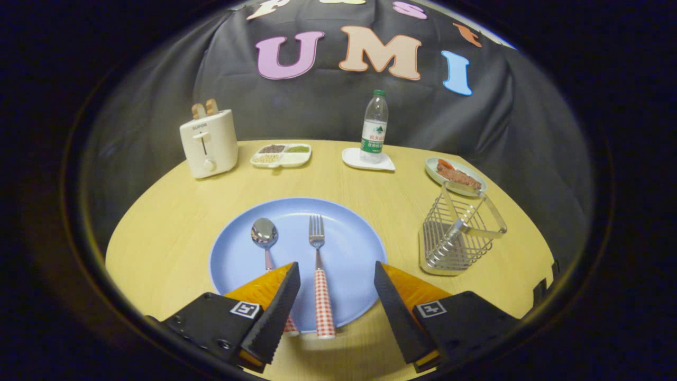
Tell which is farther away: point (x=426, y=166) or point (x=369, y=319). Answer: Point (x=426, y=166).
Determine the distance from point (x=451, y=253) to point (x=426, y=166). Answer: 361 mm.
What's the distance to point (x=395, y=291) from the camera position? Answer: 95 mm.
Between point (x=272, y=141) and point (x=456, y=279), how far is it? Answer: 690 mm.
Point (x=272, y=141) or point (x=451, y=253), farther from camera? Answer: Point (x=272, y=141).
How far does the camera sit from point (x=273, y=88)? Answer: 528 mm.
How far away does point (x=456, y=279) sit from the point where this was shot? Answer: 180 mm.
